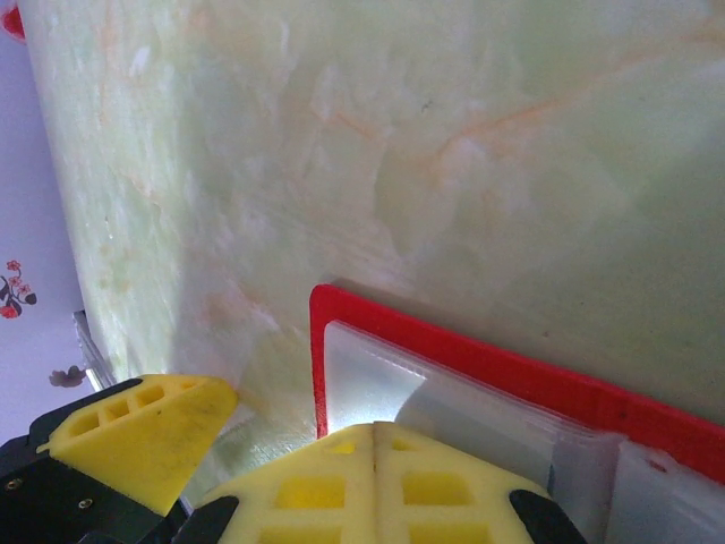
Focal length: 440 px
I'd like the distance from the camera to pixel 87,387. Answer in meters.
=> about 0.598 m
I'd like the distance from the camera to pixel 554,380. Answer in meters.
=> about 0.069 m
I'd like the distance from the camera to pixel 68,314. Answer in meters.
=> about 0.553 m
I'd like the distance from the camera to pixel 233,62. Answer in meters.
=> about 0.124 m
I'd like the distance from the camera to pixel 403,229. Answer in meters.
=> about 0.089 m
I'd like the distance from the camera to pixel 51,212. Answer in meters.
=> about 0.507 m
